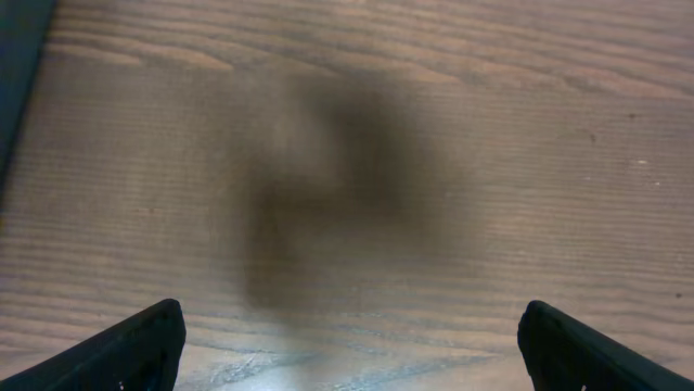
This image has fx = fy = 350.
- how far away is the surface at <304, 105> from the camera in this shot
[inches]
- 9.5 inches
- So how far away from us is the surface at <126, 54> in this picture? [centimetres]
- 24.2 centimetres
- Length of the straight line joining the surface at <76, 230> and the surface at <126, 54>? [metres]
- 0.123 metres
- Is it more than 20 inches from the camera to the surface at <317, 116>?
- No
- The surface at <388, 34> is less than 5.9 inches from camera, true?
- No
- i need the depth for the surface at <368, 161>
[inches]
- 9.2 inches
